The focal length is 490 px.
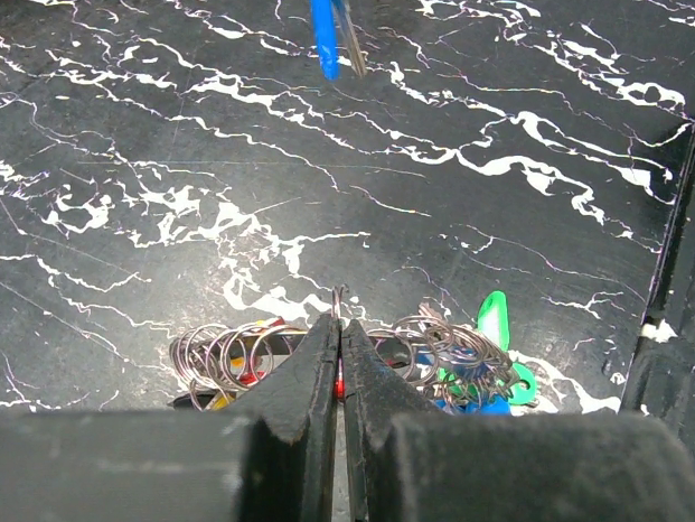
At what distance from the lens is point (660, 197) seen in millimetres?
297

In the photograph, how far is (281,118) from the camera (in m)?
0.336

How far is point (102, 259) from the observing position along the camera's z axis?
0.288 meters

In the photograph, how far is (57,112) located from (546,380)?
367mm

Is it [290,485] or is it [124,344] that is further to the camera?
[124,344]

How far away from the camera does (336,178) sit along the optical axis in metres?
0.311

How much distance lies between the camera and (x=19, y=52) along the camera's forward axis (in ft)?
1.245

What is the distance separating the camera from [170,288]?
0.910 ft

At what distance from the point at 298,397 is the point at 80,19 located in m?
0.437

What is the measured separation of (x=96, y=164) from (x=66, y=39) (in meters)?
0.140

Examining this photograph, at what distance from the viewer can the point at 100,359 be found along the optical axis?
10.17 inches

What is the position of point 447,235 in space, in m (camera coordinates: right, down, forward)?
(0.059, -0.015, 0.288)

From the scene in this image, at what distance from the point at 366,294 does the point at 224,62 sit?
21.9 centimetres

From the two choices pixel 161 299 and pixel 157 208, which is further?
pixel 157 208

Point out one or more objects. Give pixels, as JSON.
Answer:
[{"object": "thin silvery wire keyring", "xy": [217, 351]}]

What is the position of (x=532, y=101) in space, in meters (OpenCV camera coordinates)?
(0.129, -0.111, 0.337)

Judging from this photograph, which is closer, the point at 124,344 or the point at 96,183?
the point at 124,344

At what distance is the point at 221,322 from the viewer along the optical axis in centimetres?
26.7
